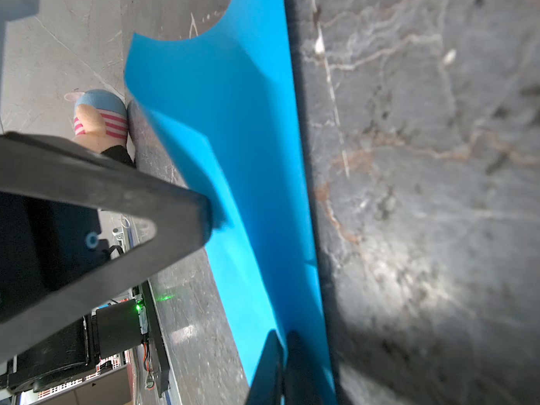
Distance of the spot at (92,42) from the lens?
~46.1 cm
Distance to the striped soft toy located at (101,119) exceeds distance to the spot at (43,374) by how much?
~8.4 cm
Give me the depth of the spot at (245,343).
~12.3 cm
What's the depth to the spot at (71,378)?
~33.7 cm
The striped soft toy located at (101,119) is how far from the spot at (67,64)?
~16.1 cm
